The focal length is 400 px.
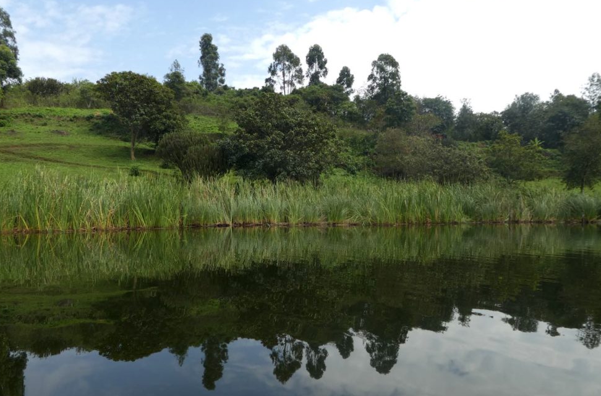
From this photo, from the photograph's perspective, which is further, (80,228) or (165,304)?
(80,228)

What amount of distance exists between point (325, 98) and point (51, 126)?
2600 cm

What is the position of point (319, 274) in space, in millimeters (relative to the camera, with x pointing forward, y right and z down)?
(4957, 239, 944)

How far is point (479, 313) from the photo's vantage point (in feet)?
11.4

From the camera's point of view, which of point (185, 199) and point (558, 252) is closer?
point (558, 252)

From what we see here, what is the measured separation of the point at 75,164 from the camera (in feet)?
79.1

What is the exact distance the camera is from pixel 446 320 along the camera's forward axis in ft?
10.7

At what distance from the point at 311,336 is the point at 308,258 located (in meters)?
3.41

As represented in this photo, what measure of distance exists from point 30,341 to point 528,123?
51.6m

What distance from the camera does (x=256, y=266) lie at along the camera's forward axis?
549 cm

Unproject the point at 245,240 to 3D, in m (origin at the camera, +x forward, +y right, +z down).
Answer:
(8.76, -1.21, 0.93)

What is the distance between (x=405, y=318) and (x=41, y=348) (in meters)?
2.63

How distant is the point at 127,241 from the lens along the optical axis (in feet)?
27.8

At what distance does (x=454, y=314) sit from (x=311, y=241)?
5.38 m

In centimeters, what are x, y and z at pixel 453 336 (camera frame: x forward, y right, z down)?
(290, 110, 100)

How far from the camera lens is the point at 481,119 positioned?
45088mm

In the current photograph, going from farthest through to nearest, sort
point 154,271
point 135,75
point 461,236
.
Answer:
point 135,75, point 461,236, point 154,271

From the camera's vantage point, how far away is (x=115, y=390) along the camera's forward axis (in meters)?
2.10

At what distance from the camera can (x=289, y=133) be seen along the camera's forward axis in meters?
18.9

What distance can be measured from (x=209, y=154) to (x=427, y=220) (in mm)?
10684

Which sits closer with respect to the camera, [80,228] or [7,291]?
[7,291]

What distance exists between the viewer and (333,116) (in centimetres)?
4264

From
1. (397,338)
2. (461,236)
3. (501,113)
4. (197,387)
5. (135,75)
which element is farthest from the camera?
(501,113)
